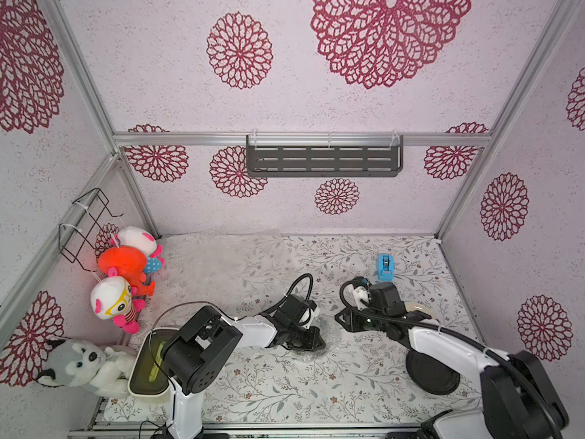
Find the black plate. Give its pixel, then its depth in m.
(429, 381), 0.842 m
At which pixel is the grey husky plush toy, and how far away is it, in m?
(105, 372), 0.772 m
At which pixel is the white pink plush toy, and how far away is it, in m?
(139, 238), 0.961 m
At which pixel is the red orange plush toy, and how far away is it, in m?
(126, 262), 0.898 m
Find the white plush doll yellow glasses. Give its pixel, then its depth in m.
(111, 297), 0.814 m
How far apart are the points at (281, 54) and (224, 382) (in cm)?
90.6
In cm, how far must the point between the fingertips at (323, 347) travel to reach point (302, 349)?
10.5
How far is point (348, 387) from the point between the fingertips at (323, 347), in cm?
13.1
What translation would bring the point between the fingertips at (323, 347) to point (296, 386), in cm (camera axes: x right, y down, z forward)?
-8.5, 9.5, -6.1
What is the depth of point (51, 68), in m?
0.724
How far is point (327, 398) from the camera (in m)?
0.838
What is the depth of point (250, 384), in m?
0.862
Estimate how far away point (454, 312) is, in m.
1.017
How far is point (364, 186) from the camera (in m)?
1.114
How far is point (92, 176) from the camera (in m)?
0.878
